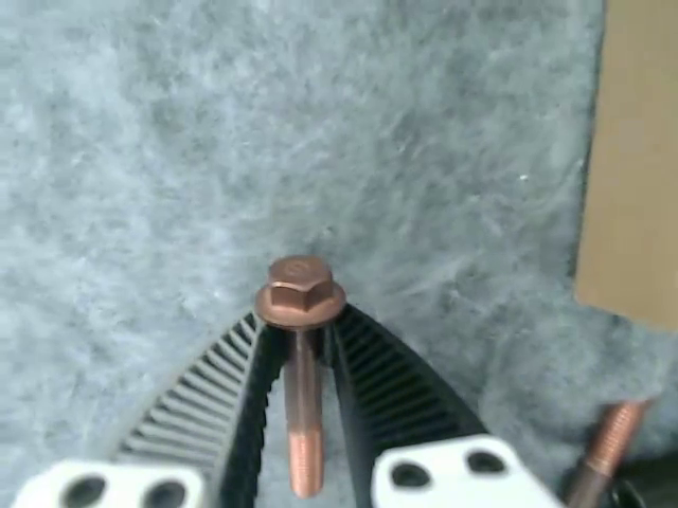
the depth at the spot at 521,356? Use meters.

approximately 0.143 m

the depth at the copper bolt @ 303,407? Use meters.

approximately 0.123 m

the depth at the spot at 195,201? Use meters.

approximately 0.134 m

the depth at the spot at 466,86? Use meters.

approximately 0.134 m

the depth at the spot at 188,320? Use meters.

approximately 0.137 m

